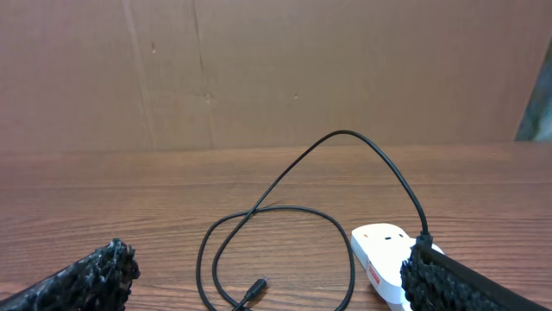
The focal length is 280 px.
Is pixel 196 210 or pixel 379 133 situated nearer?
pixel 196 210

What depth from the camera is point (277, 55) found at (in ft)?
1.84

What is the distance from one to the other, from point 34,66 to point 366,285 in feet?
2.52

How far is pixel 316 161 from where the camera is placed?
55.8cm

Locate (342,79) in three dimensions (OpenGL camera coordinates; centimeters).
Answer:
(14.1, 15.1, -57.0)

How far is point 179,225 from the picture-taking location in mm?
403

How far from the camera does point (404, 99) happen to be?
577mm

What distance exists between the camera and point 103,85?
2.010ft

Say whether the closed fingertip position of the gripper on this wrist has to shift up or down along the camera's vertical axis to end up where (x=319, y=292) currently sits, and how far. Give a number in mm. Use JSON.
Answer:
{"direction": "down", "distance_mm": 109}

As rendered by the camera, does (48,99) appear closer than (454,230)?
No

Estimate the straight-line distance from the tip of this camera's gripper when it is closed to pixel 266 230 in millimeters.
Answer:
298

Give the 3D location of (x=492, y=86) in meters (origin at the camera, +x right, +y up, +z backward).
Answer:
(0.438, 0.134, -0.553)

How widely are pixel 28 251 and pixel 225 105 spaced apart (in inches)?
15.87

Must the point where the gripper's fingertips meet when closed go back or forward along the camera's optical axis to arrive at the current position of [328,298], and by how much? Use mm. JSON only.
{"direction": "forward", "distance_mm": 190}

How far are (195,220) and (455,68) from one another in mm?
558

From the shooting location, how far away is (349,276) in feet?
1.01

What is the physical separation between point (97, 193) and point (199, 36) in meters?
0.35

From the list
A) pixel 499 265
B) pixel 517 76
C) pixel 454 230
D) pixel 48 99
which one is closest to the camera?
pixel 499 265

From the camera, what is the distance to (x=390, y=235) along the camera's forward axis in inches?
12.83

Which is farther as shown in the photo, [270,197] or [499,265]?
[270,197]

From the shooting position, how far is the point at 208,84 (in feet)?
1.95

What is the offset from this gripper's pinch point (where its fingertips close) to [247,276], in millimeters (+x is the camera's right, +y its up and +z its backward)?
(-30, -103, -221)

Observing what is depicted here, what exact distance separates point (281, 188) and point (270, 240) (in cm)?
12.4

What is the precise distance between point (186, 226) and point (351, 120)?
39.6 cm

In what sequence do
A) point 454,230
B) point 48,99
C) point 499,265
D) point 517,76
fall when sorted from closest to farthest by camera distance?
point 499,265 < point 454,230 < point 517,76 < point 48,99

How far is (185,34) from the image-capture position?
0.56 meters

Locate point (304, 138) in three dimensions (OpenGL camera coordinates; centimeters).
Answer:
(7.0, 3.5, -62.6)
